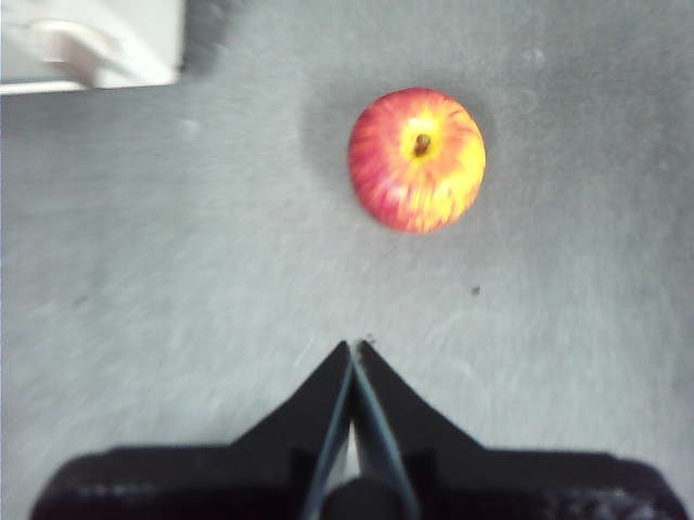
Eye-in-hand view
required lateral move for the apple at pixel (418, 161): right
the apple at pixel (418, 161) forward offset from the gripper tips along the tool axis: 12.9 centimeters
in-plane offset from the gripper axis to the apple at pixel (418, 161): right 3.1 centimeters and up 2.9 centimeters
